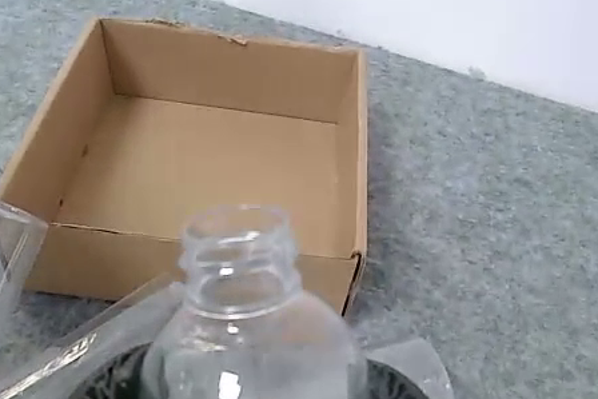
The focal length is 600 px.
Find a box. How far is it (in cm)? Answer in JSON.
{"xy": [75, 142], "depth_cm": 32.6}
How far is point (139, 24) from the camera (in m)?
0.34
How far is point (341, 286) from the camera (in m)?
0.26
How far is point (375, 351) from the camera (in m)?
0.28
